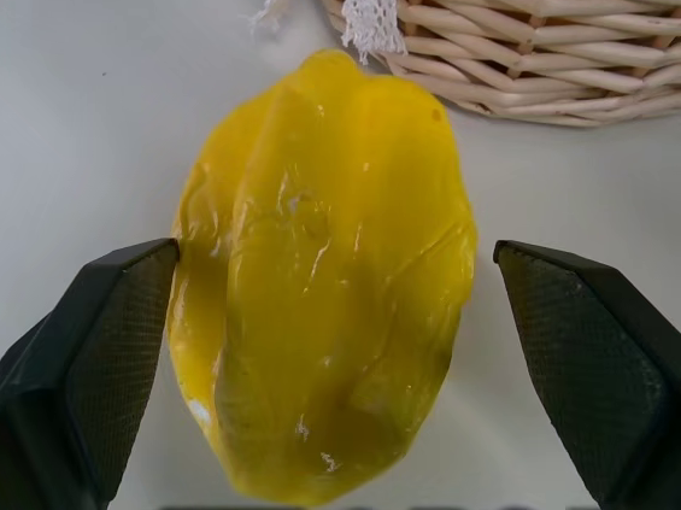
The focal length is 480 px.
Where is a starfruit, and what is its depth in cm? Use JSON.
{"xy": [326, 233], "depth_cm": 8.2}
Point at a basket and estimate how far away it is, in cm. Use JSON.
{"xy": [534, 27], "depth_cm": 12.9}
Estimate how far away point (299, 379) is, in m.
0.08
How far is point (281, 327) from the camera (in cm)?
7.8
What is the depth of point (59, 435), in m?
0.06
